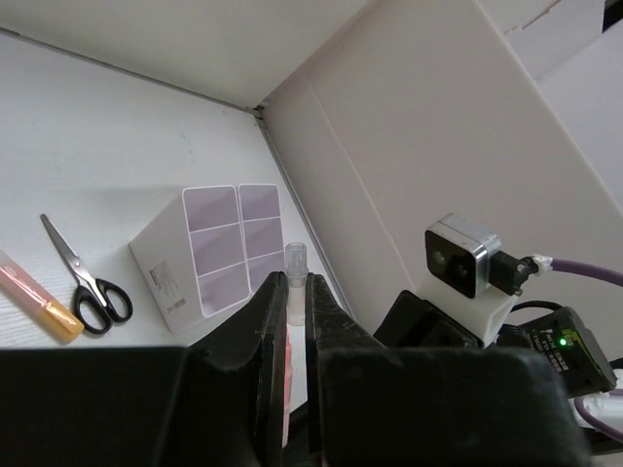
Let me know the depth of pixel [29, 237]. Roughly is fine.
42 cm
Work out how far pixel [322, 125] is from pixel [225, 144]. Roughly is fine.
26 cm
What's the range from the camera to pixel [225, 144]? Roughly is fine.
80 cm
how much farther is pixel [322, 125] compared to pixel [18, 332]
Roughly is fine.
56 cm
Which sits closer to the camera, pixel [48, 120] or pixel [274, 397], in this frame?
pixel [274, 397]
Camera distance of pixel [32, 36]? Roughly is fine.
56 cm
